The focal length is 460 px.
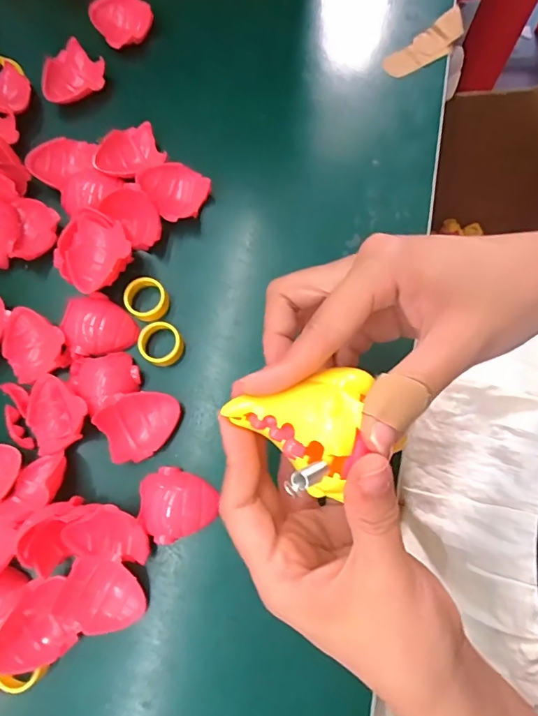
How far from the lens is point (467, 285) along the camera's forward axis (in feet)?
0.57

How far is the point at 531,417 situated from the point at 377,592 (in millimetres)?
216

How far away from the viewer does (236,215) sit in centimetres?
31.3

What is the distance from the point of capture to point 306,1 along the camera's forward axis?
337mm

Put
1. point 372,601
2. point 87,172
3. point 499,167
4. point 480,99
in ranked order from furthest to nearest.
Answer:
1. point 499,167
2. point 480,99
3. point 87,172
4. point 372,601

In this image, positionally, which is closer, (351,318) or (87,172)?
(351,318)

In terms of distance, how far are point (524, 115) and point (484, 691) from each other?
73.1cm

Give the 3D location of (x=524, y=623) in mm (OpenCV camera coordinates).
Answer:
(161, 167, 290)

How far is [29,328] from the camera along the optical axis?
283 mm

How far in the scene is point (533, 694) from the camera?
0.947 feet

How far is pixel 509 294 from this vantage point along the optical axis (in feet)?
0.56

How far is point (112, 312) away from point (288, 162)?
15.2 centimetres

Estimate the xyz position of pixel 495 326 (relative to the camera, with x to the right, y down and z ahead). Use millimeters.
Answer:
(84, -12, 171)

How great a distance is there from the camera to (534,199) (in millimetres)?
873

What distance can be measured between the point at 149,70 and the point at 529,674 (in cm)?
48.2

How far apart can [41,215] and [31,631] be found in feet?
0.79

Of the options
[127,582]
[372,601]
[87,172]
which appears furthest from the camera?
[87,172]

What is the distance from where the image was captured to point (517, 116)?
668mm

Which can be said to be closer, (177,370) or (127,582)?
(127,582)

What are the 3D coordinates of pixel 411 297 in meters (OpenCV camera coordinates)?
(0.056, -0.024, 0.180)

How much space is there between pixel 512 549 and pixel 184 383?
9.34 inches

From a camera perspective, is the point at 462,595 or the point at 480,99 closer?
the point at 462,595

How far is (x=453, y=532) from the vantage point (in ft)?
1.05
